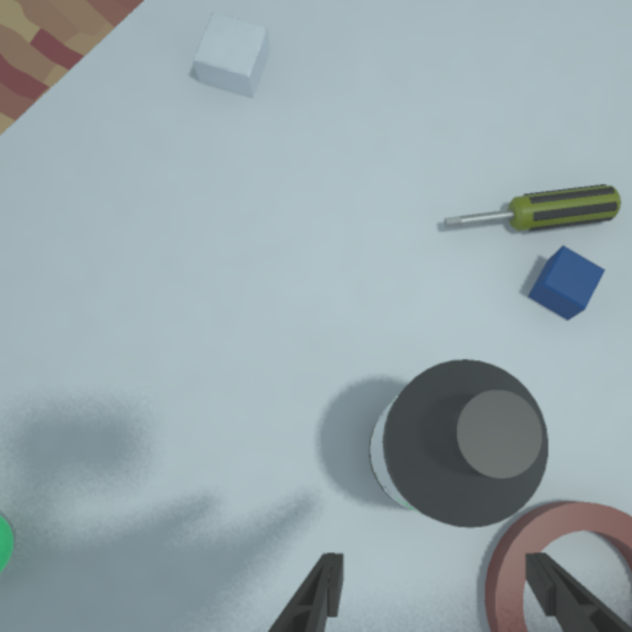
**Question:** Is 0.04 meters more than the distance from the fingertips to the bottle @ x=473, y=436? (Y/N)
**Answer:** N

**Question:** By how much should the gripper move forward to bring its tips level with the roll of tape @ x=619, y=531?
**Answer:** About 19.5 centimeters, forward only.

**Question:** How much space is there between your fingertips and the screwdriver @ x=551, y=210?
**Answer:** Something like 28.9 centimeters.

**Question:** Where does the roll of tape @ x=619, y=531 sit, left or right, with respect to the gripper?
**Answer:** Confirmed: right.

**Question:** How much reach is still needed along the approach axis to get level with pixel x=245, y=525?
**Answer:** 20.1 centimeters forward.

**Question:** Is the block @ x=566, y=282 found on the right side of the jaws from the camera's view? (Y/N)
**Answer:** Y

